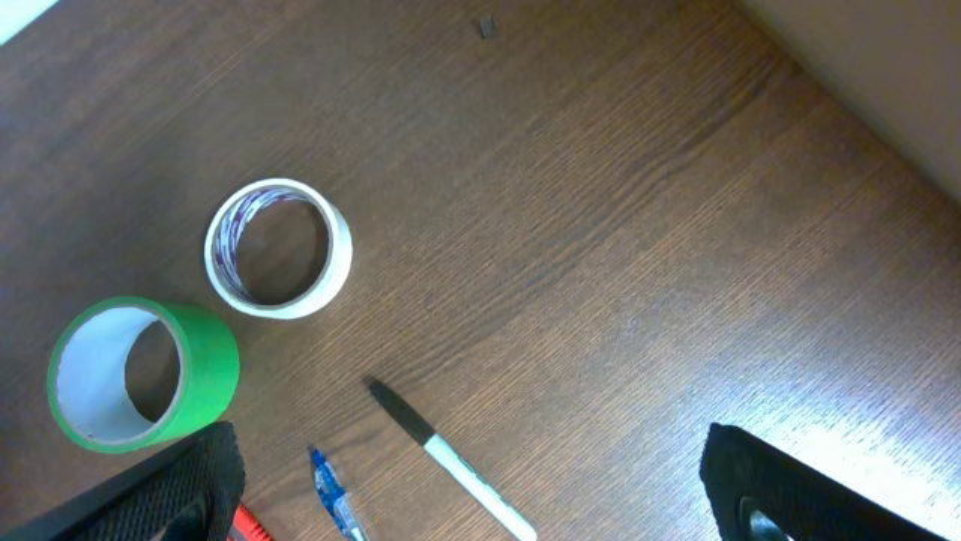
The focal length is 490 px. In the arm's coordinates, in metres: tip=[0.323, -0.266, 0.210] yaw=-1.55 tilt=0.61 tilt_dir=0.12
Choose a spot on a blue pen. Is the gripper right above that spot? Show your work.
Blue pen: at (332, 493)
Going straight down, the gripper lands at: (500, 384)
Gap right in the picture ≈ -0.103 m
Gap up in the picture ≈ -0.067 m
Picture right, in the arm's axes = (cos(yaw), sin(yaw)) = (cos(-1.55), sin(-1.55)) = (0.021, -1.000)
Picture up, in the arm's axes = (-sin(yaw), cos(yaw)) = (1.000, 0.021)
Move = gap right × picture right + gap up × picture up = -0.103 × (0.021, -1.000) + (-0.067) × (1.000, 0.021) = (-0.069, 0.102) m
New position = tip + move = (0.323, -0.266) + (-0.069, 0.102) = (0.254, -0.164) m
Length of the move = √((-0.069)² + 0.102²) = 0.123 m
Lined up (within 0.02 m)? 0.123 ≥ 0.02, so no
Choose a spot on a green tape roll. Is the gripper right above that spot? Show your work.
Green tape roll: at (101, 421)
Going straight down, the gripper lands at: (500, 384)
Gap right in the picture ≈ -0.241 m
Gap up in the picture ≈ -0.024 m
Picture right, in the arm's axes = (cos(yaw), sin(yaw)) = (cos(-1.55), sin(-1.55)) = (0.021, -1.000)
Picture up, in the arm's axes = (-sin(yaw), cos(yaw)) = (1.000, 0.021)
Move = gap right × picture right + gap up × picture up = -0.241 × (0.021, -1.000) + (-0.024) × (1.000, 0.021) = (-0.029, 0.240) m
New position = tip + move = (0.323, -0.266) + (-0.029, 0.240) = (0.294, -0.026) m
Length of the move = √((-0.029)² + 0.240²) = 0.242 m
Lined up (within 0.02 m)? 0.242 ≥ 0.02, so no
